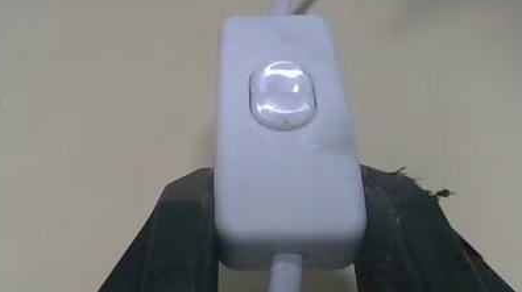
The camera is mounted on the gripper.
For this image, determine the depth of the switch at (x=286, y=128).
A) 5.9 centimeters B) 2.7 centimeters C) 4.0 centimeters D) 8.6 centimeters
D
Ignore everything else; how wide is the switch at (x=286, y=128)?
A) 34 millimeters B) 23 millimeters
B
